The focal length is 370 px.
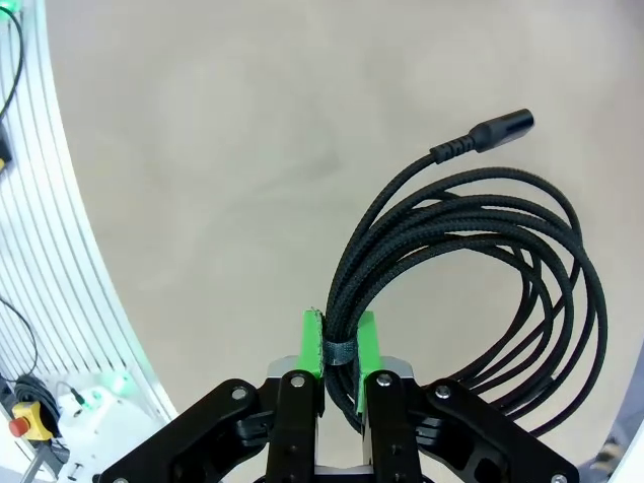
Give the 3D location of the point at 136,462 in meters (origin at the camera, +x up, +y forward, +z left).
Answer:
(-0.054, 0.070, 0.046)

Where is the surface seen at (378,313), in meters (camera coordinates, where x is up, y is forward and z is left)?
(-0.063, 0.314, -0.050)

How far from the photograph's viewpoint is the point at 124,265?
11.70 inches

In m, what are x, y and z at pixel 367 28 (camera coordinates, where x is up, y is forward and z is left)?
(0.157, 0.236, -0.033)

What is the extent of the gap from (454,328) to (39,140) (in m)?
0.576

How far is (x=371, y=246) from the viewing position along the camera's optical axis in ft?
0.420

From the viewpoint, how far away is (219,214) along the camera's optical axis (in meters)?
0.283

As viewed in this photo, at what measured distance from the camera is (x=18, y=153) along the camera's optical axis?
39.7 cm

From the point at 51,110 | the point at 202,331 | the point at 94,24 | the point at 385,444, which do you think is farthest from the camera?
the point at 51,110

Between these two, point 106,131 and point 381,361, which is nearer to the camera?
point 381,361

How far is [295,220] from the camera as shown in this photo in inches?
11.25

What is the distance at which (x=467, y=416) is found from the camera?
0.086 meters

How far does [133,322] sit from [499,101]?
38.2 cm

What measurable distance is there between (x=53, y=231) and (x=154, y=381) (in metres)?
0.285

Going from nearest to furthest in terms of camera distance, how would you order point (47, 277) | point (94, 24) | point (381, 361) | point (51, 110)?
point (381, 361)
point (94, 24)
point (51, 110)
point (47, 277)

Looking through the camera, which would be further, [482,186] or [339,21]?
[482,186]

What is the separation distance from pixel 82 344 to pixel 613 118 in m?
0.777

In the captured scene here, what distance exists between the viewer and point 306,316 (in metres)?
0.136

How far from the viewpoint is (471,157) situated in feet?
0.881

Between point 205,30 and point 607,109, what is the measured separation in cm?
35.6

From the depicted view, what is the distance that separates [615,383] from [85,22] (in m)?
0.733

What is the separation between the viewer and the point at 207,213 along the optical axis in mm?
283

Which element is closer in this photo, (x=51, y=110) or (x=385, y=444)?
(x=385, y=444)
